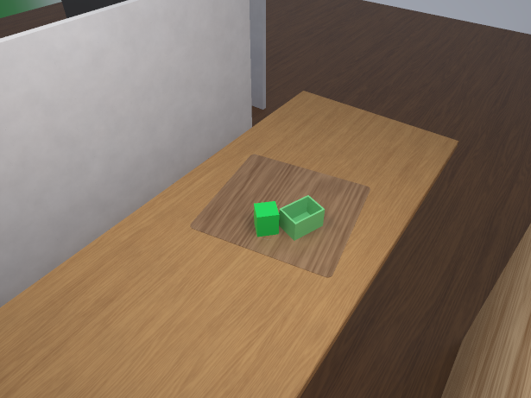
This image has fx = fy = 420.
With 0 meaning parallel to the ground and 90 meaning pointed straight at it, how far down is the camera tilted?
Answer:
42 degrees
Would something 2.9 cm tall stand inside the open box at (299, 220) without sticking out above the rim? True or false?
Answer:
true
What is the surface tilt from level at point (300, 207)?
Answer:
90 degrees
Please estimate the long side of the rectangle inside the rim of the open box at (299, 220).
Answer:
7.3 cm
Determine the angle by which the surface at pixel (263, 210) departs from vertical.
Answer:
90 degrees
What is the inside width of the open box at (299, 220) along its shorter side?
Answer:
4.9 cm
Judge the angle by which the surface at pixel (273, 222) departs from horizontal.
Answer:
90 degrees
